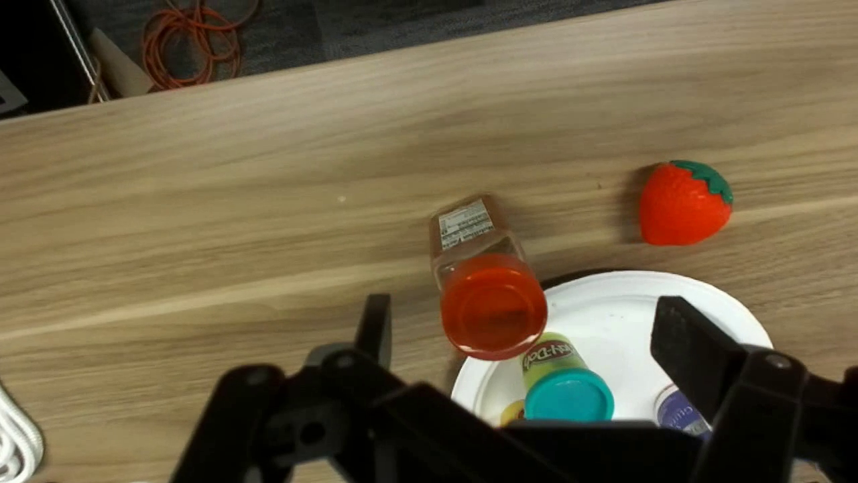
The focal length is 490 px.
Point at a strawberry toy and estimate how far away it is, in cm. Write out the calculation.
Position in the image: (684, 206)
Edges: (686, 160), (686, 245)
Size in the image = 245 - 160 = 85 px
True size ≈ 4.5 cm
Depth = focal length × true size / size in the image = 490 × 4.5 / 85 = 25.9 cm
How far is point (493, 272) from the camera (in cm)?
19.5
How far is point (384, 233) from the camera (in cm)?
30.0
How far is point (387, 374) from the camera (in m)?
0.110
